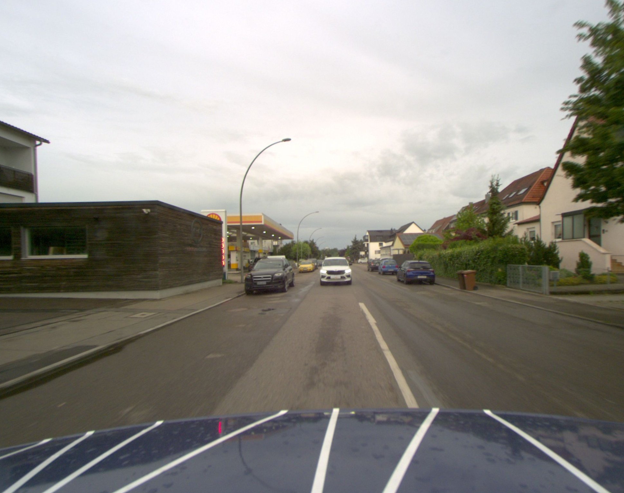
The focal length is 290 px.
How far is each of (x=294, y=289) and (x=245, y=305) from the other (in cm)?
486

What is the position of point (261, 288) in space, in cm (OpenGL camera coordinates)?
(-230, -191, -1354)

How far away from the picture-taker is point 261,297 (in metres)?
13.8

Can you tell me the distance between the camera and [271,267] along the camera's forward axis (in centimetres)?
1716

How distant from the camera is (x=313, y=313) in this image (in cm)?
909

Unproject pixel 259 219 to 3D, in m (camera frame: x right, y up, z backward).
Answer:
(-5.01, 2.55, -28.57)

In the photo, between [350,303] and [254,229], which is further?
[254,229]

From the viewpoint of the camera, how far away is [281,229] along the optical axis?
38412mm

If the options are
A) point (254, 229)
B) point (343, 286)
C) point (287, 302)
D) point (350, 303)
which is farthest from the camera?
point (254, 229)

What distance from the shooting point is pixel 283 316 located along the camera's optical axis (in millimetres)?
8916

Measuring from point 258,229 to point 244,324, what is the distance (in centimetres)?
2863

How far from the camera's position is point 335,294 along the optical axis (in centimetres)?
1327

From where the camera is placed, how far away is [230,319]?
862 cm

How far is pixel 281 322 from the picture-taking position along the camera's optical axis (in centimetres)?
799

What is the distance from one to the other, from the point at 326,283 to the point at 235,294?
5046 mm

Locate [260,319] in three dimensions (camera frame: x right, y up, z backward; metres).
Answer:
(-1.51, -2.15, -8.74)

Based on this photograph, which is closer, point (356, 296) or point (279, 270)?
point (356, 296)

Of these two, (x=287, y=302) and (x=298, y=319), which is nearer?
(x=298, y=319)

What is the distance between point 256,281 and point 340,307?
5022 millimetres

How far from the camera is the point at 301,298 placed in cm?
1263

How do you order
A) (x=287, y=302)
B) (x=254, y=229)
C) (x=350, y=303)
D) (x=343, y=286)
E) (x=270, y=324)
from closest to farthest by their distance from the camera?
(x=270, y=324)
(x=350, y=303)
(x=287, y=302)
(x=343, y=286)
(x=254, y=229)

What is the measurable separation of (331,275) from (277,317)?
8.12 metres

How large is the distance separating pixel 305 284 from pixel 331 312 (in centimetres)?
1037
